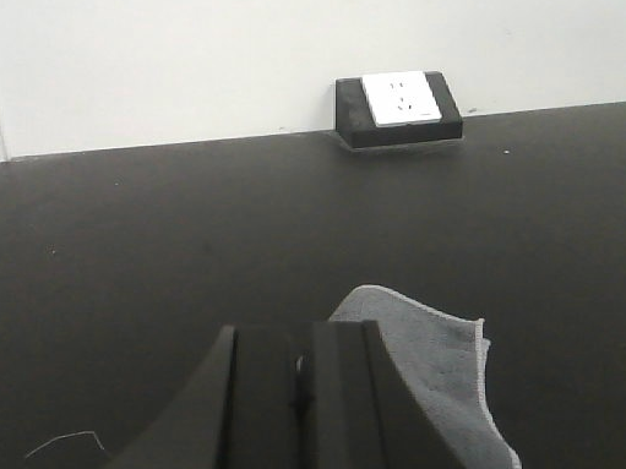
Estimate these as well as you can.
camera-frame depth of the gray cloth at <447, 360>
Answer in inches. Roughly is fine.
Approximately 15 inches

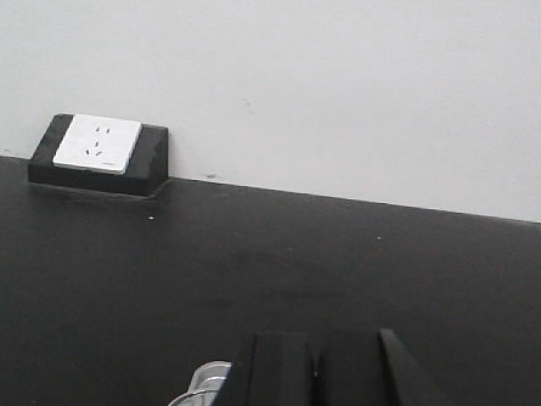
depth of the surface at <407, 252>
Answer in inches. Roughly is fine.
Approximately 26 inches

